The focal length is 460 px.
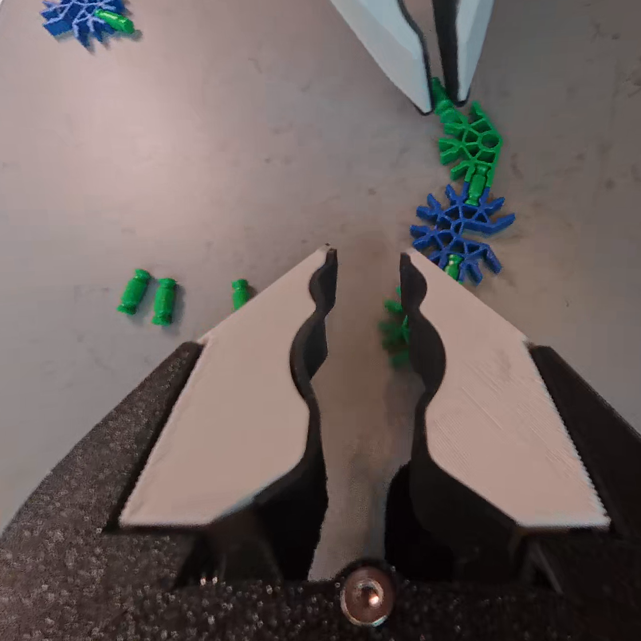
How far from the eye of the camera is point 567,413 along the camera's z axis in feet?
0.251

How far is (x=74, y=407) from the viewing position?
0.595ft

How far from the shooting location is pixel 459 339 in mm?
95

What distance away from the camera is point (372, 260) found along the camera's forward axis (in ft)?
0.560

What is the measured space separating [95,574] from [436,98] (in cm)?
16.1

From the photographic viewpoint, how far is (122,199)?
7.87 inches

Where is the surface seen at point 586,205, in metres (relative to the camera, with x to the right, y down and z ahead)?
(0.099, -0.042, 0.157)

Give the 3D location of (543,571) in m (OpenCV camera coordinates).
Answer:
(0.030, 0.033, 0.058)

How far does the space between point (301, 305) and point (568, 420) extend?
61mm

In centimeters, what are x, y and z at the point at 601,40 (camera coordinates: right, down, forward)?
(11.6, -11.4, 17.2)

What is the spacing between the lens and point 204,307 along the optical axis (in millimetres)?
180

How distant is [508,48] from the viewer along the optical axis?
0.180 m

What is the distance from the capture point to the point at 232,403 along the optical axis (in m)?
0.085

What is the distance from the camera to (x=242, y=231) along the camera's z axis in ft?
0.607
